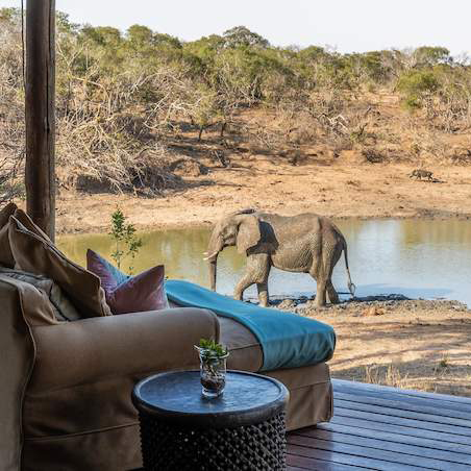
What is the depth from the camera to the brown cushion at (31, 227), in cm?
277.5
